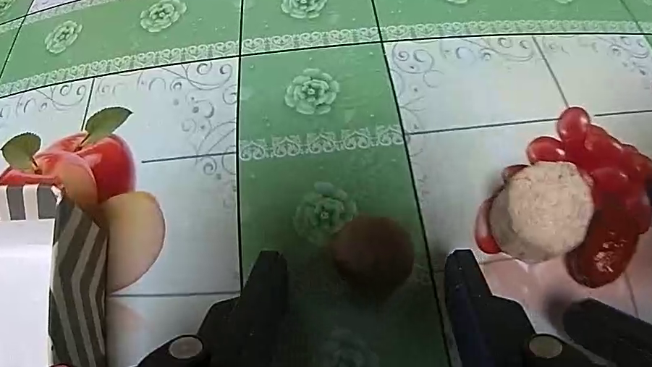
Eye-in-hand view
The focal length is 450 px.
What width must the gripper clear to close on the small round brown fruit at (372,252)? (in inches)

Probably around 1.0 in.

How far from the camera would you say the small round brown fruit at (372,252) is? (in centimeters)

13.0 cm from the camera.

